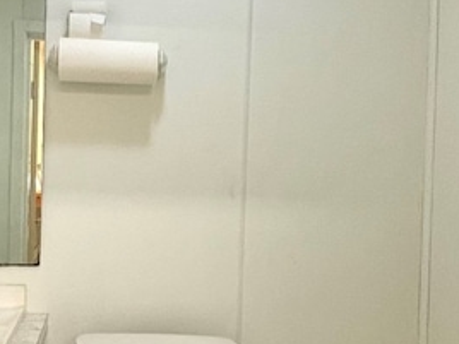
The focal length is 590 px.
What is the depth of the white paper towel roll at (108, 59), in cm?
163.5
